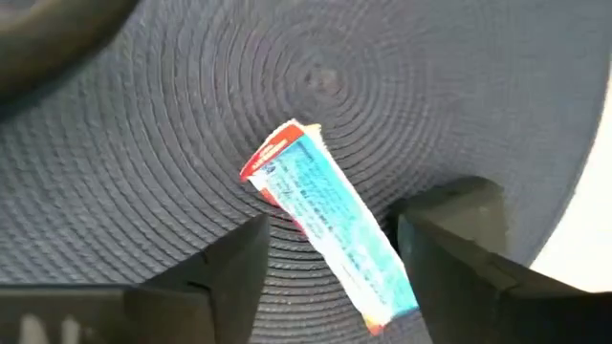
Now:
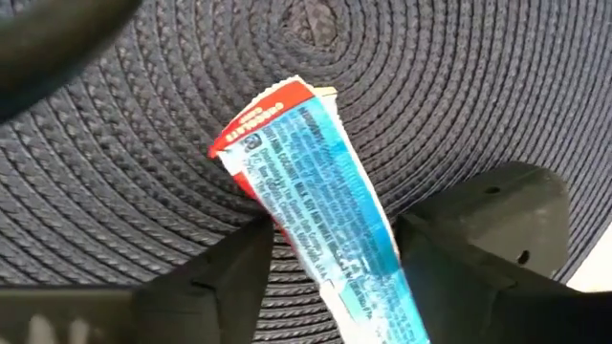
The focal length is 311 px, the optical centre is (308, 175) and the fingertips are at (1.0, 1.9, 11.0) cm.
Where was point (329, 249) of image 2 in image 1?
[328, 231]
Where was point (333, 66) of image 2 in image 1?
[337, 108]
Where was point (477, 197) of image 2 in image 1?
[442, 197]
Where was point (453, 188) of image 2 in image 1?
[427, 192]
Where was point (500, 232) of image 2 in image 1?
[457, 219]
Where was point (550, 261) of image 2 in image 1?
[496, 245]
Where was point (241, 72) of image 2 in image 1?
[278, 114]
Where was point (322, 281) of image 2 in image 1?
[327, 254]
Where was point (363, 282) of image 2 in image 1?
[356, 252]
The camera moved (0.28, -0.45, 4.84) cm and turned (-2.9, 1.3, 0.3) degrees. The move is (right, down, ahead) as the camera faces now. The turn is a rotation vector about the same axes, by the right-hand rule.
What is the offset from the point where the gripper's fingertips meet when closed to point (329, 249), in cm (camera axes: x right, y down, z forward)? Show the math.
In image 1: (328, 231)
Lens distortion: small
With the camera's turn undone = (328, 231) rotated by (2.9, -1.3, -0.3) degrees = (321, 215)
Parallax in y = 215 - 249 = -34 px
Pixels from centre = 215 - 175 = 40 px
Depth = (focal length · move down - pixels from centre · move ahead) / parallax = (311 · (-0.45) - 40 · 4.84) / (-34) = (-139.95 - 193.6) / (-34) = -333.55 / (-34) = 9.8 cm
Right of the camera = (x - centre x) · depth / focal length = (329 - 308) · 9.8 / 311 = 0.7 cm
Down from the camera = (y - centre y) · depth / focal length = (249 - 175) · 9.8 / 311 = 2.3 cm
Offset = (right, down, depth) - fingertips = (0.7, 2.3, 9.8) - (1.0, 1.9, 11.0) = (-0.3, 0.4, -1.2) cm
Between the fingers? yes
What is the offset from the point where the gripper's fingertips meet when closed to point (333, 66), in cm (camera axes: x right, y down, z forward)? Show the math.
In image 1: (337, 108)
Lens distortion: small
With the camera's turn undone = (337, 108) rotated by (2.9, -1.3, -0.3) degrees = (330, 91)
Parallax in y = 91 - 66 = 25 px
Pixels from centre = 91 - 175 = -84 px
Depth = (focal length · move down - pixels from centre · move ahead) / parallax = (311 · (-0.45) - (-84) · 4.84) / 25 = (-139.95 - (-406.56)) / 25 = 266.61 / 25 = 10.7 cm
Right of the camera = (x - centre x) · depth / focal length = (333 - 308) · 10.7 / 311 = 0.9 cm
Down from the camera = (y - centre y) · depth / focal length = (66 - 175) · 10.7 / 311 = -3.8 cm
Offset = (right, down, depth) - fingertips = (0.9, -3.8, 10.7) - (1.0, 1.9, 11.0) = (-0.1, -5.7, -0.3) cm
Between the fingers? no
